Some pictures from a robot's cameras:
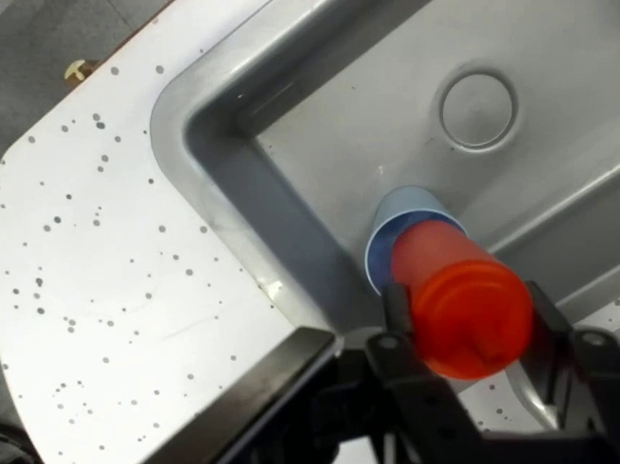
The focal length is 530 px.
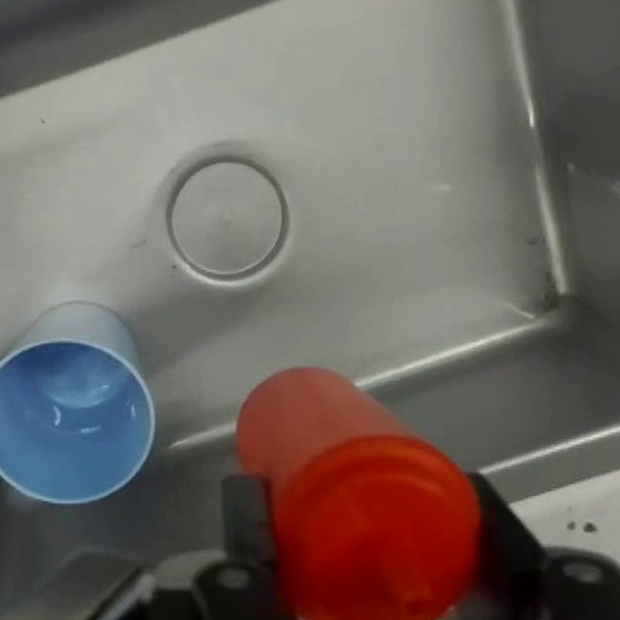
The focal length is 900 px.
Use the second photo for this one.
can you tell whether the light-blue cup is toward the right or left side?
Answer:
Left
